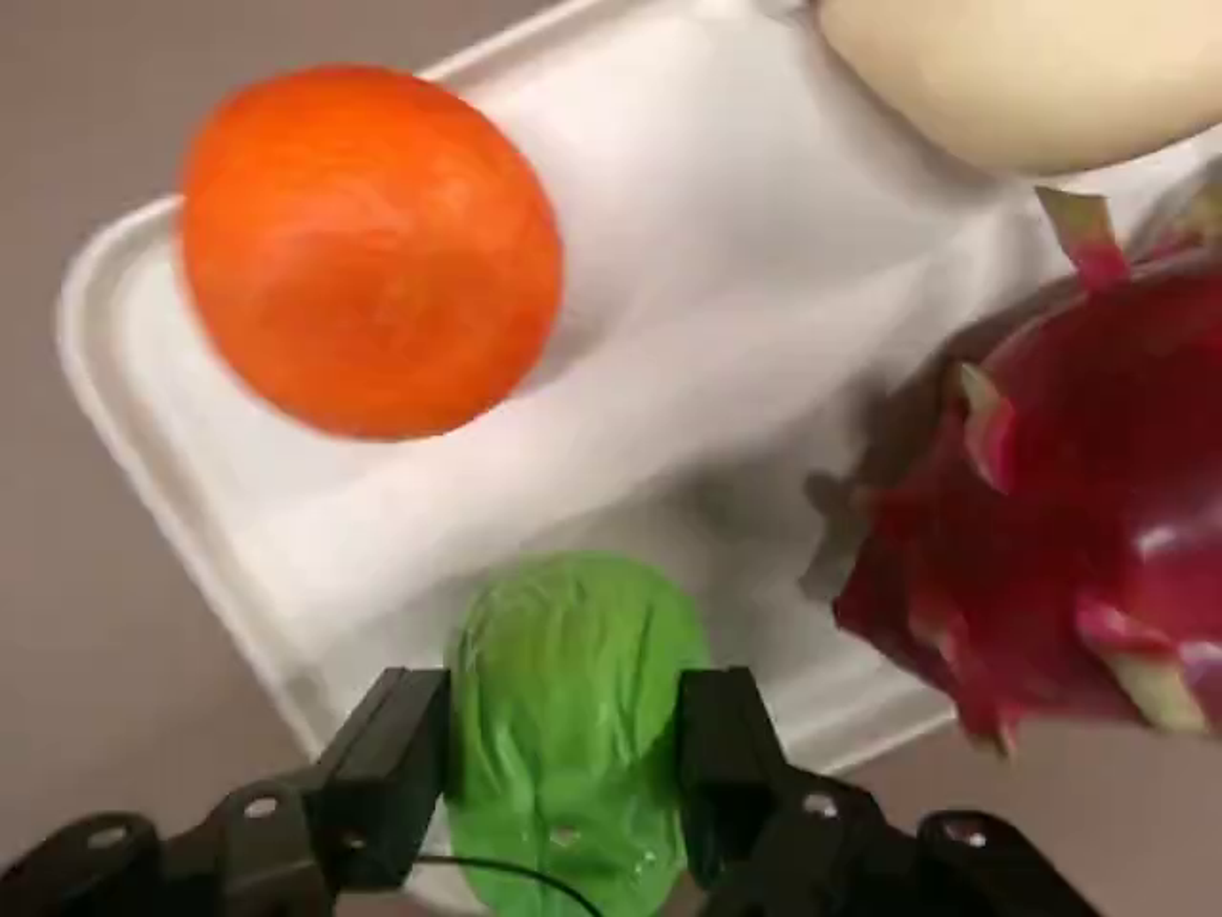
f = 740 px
Planning a pinch grasp on the orange: how wide is it in cm?
Answer:
approximately 6.6 cm
farther from camera: the orange or the white tray?
Answer:
the white tray
How far off is the white tray at (774, 253) from the orange at (371, 239) in cm?
Answer:
approximately 11.1 cm
